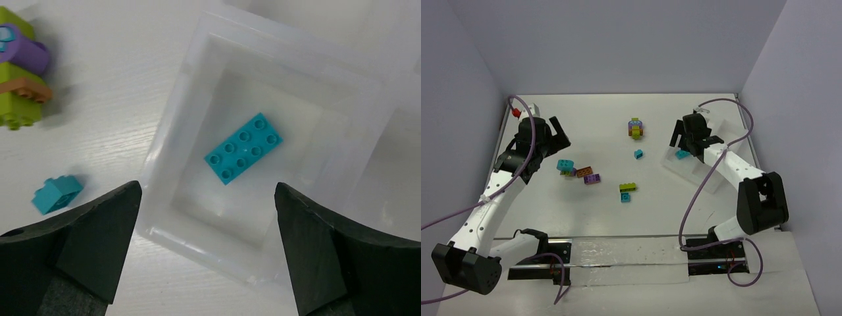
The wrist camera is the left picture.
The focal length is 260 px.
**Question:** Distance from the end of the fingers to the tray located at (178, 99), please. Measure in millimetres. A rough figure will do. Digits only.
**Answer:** 63

